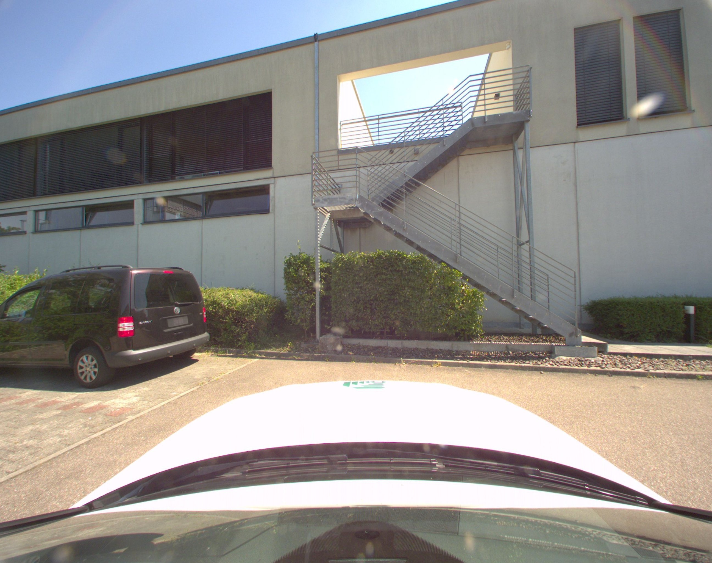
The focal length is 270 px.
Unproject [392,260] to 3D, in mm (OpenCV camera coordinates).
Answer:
(648, -397, 5557)

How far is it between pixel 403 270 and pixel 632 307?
15.8 ft

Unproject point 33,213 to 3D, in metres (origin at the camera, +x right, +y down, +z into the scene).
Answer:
(-13.94, -2.79, 11.34)

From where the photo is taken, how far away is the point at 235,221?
30.2 feet

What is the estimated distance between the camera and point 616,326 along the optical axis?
6.02 m

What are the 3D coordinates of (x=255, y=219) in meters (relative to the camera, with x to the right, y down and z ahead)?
(-3.56, -2.00, 8.97)

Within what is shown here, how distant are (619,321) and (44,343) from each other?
1063 centimetres

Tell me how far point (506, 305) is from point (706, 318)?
144 inches

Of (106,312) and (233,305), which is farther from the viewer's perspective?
(233,305)

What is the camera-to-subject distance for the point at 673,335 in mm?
5537

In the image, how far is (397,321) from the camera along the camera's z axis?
18.7 ft

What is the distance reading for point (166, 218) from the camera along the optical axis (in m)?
10.5

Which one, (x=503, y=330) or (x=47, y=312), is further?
(x=503, y=330)

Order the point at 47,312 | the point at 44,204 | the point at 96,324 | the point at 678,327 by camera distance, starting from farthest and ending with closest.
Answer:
the point at 44,204 > the point at 678,327 > the point at 47,312 > the point at 96,324

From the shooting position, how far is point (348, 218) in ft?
22.8

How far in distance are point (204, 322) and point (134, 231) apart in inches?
302

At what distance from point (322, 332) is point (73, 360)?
4.34 metres

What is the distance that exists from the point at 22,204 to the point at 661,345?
21814 millimetres

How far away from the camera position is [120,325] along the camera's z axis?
398cm

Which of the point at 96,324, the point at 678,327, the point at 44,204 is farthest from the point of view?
the point at 44,204

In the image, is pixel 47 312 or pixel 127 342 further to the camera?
pixel 47 312

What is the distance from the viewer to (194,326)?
4981 mm

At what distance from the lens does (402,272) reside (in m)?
5.56
